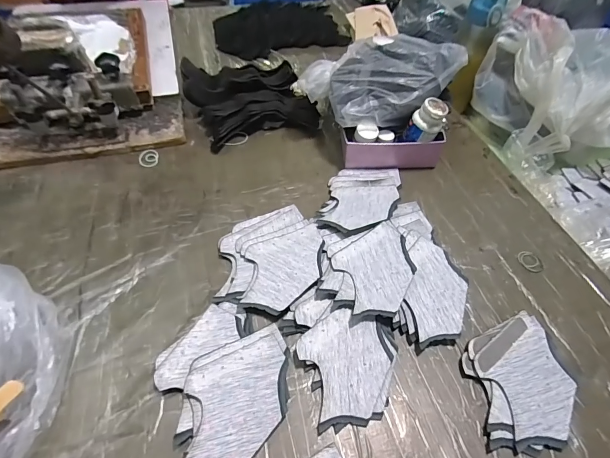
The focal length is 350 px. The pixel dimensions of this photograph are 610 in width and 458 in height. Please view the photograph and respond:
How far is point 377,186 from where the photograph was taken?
22.33 inches

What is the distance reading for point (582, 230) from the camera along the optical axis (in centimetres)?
51.6

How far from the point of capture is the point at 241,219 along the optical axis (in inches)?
21.34

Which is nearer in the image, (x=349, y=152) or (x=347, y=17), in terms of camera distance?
(x=349, y=152)

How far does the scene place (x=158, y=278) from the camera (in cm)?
47.8

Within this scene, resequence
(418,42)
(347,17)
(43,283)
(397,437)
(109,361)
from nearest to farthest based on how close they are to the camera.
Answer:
(397,437) < (109,361) < (43,283) < (418,42) < (347,17)

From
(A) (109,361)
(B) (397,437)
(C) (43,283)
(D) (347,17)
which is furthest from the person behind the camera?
(D) (347,17)

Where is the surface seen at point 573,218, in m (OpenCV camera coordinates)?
(0.415, -0.017, 0.516)

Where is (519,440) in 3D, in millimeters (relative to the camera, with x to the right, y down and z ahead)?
(222, 217, 347)

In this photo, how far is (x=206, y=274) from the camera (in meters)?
0.483

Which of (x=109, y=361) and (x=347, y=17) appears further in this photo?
(x=347, y=17)

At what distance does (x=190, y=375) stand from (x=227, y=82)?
52.2 cm

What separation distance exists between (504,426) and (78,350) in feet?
1.559

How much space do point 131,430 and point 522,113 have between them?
0.800m

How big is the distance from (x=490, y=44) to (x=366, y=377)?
2.126ft

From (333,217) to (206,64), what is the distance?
526 mm

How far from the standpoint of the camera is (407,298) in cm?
44.0

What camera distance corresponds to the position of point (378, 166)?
59.2 cm

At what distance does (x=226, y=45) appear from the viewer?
82.9 centimetres

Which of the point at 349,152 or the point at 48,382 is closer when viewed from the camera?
the point at 48,382

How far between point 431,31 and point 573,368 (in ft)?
2.563

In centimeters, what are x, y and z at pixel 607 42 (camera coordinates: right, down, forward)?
(61.8, -38.1, 67.6)

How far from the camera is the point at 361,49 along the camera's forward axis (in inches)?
21.75
